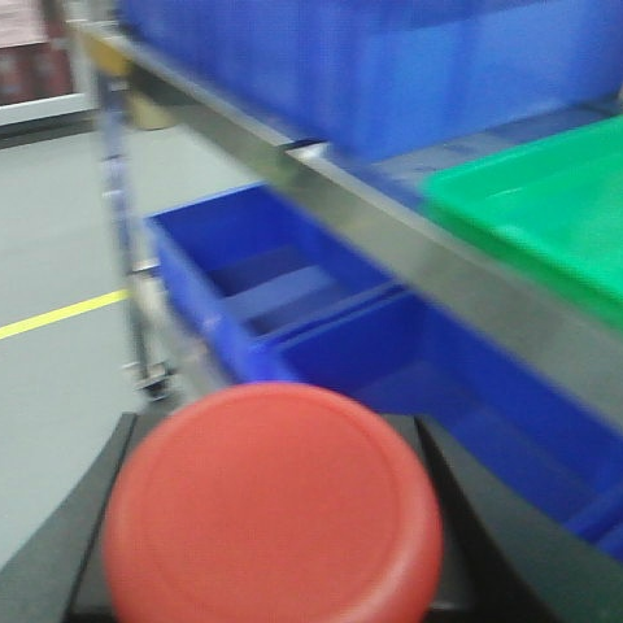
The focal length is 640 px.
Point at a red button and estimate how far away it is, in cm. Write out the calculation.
Pixel: (273, 502)
Edge pixels: (109, 502), (435, 502)
Size in pixels = 435 − 109 = 326 px
Physical size ≈ 4.4 cm
Depth = focal length × physical size ÷ size in pixels = 640 × 4.4 ÷ 326 = 8.6 cm
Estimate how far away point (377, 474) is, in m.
0.089
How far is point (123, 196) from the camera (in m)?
1.288
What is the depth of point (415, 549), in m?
0.078
